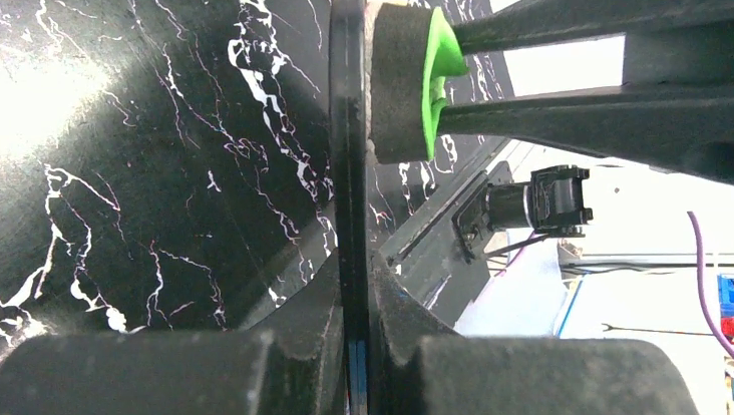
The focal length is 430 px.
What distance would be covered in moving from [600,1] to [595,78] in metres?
0.74

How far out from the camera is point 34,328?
208mm

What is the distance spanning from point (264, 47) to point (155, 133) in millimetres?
117

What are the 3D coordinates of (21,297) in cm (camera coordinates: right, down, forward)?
(-16.7, 4.3, 20.5)

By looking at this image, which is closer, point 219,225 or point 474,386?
point 474,386

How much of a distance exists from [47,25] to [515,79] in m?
0.72

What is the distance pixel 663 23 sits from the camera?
3.36 inches

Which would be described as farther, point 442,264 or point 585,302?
point 585,302

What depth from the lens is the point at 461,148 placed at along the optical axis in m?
0.58

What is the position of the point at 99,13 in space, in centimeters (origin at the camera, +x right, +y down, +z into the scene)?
(-15.2, -11.1, 24.1)

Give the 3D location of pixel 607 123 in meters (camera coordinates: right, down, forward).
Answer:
(0.053, -0.018, 0.095)

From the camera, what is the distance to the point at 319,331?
77 mm

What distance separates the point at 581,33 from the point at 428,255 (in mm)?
411

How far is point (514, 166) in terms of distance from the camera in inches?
28.16

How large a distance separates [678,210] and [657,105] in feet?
2.68

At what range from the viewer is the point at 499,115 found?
0.11 m

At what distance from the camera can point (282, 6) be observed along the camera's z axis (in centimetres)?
34.9

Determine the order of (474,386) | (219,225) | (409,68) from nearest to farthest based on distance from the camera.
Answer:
(474,386), (409,68), (219,225)

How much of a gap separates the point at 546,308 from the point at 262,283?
24.74 inches

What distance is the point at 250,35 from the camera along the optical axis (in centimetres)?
32.3

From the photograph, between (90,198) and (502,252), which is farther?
(502,252)

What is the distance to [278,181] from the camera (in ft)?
1.09

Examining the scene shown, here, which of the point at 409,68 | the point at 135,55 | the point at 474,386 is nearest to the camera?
the point at 474,386
